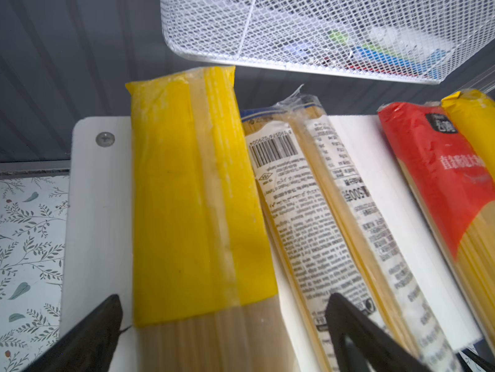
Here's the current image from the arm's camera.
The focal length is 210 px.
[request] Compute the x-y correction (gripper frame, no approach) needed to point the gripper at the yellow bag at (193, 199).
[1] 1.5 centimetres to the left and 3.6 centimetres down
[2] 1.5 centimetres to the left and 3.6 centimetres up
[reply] 2
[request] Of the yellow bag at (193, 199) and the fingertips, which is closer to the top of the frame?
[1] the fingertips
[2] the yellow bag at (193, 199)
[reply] 2
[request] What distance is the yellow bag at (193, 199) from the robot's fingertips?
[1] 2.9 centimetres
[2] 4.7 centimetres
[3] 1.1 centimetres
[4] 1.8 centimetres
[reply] 2
